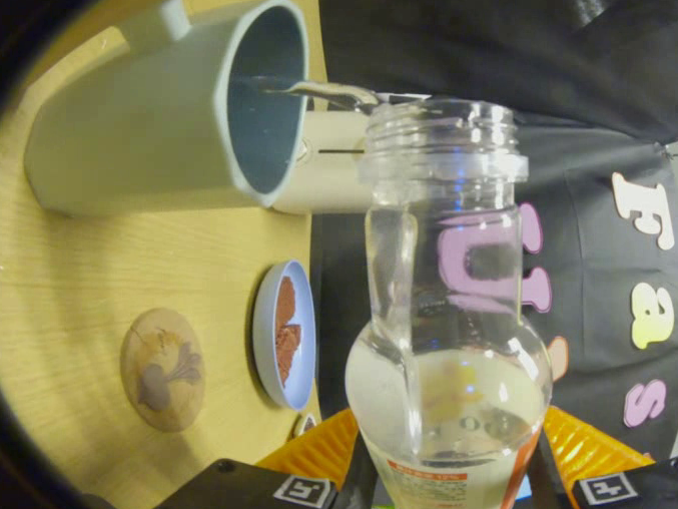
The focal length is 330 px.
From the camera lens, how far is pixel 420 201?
7.3 cm

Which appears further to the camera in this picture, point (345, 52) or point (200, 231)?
point (345, 52)

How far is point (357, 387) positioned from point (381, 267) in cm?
4.1

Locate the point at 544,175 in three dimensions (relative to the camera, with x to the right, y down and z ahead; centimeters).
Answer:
(63.5, -30.7, 87.8)

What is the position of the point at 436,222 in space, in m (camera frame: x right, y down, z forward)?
(0.022, -0.008, 0.072)

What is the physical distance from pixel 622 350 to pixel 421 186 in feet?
3.668

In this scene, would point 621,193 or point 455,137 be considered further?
point 621,193

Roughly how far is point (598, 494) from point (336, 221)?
2.741ft

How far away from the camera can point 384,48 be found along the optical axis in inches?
27.21

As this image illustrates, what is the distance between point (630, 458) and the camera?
0.170ft

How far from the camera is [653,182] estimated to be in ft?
2.893

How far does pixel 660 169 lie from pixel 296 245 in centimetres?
156.6

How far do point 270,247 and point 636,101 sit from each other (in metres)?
1.240

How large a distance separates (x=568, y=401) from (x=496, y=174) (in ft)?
3.210

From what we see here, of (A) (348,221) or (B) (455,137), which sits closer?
(B) (455,137)

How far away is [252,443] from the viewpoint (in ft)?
0.923

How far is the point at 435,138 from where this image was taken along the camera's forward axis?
0.070 metres

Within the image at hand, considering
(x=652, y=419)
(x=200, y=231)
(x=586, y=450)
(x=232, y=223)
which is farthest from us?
(x=652, y=419)

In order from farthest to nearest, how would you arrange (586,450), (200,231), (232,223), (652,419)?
(652,419)
(232,223)
(200,231)
(586,450)

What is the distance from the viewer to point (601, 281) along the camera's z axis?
0.774 m

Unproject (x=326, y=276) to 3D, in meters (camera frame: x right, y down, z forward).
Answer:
(-0.031, 0.060, 0.818)

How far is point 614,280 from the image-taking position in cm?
77.2

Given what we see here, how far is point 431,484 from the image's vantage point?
0.075 metres
